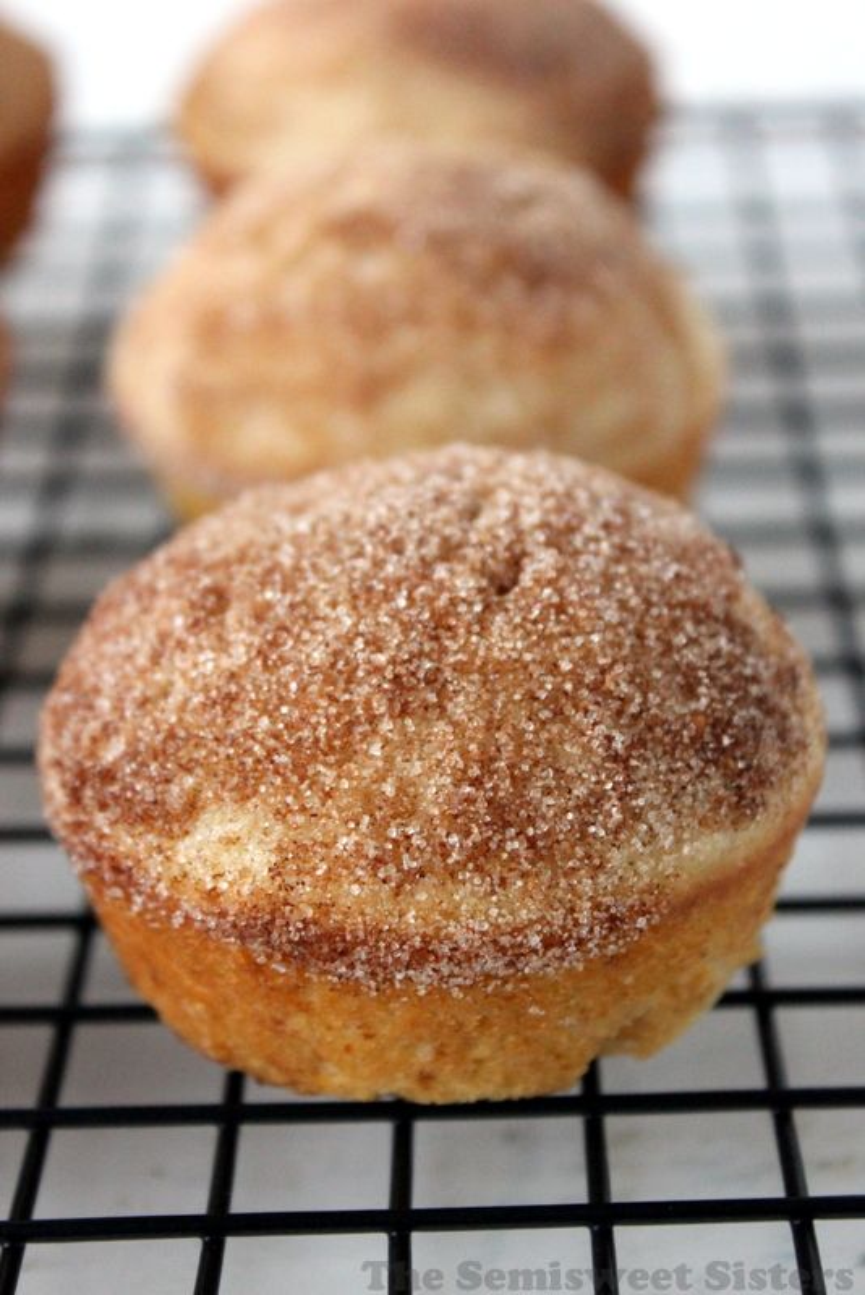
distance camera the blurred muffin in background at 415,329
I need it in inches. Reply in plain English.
Looking through the camera, the blurred muffin in background at 415,329 is about 12.8 in away.
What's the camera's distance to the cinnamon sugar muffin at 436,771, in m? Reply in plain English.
Seen from the camera, the cinnamon sugar muffin at 436,771 lies at a depth of 0.249 m.
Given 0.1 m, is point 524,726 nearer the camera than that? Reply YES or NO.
NO.
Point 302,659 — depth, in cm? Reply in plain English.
The distance from the camera to point 302,659 is 25.5 cm.
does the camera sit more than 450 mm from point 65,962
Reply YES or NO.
NO.
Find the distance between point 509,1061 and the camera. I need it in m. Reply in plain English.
Point 509,1061 appears at a camera distance of 0.258 m.
